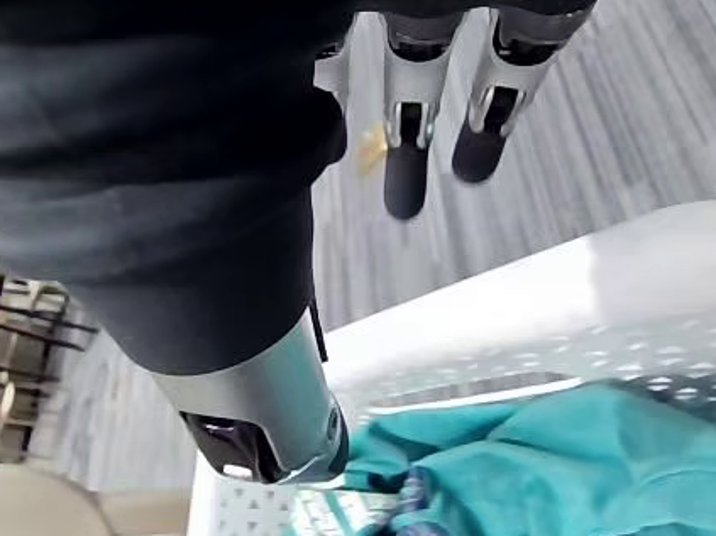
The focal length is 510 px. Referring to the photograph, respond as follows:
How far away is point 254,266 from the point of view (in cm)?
7.0

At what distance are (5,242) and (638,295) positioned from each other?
0.154 m

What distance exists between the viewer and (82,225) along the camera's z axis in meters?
0.059

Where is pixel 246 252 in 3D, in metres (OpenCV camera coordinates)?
(-0.015, -0.002, 0.067)

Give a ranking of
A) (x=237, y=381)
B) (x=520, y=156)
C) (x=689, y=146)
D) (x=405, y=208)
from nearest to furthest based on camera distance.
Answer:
(x=237, y=381) < (x=405, y=208) < (x=689, y=146) < (x=520, y=156)

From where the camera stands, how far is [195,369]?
8.5 centimetres

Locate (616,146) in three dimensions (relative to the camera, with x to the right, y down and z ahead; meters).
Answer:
(0.379, -0.180, 0.774)

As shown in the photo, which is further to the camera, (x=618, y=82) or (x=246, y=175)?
(x=618, y=82)

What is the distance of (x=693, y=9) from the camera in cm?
72.8

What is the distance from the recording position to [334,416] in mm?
124

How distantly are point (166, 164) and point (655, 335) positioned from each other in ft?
0.409

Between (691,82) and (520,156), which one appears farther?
(520,156)

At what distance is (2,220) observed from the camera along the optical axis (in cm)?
6.4

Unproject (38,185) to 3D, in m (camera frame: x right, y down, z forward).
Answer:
(-0.036, -0.009, 0.056)

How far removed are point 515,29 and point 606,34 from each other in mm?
860

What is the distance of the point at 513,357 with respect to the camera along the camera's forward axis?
18.8 centimetres

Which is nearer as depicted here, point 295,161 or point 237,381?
point 295,161

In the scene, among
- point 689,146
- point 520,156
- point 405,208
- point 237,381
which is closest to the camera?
point 237,381

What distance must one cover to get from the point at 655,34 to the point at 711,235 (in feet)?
2.567

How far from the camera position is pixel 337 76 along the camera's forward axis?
0.138 m

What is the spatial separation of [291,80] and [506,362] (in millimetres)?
156

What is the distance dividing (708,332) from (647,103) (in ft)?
2.470

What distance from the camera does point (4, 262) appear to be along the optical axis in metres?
0.069
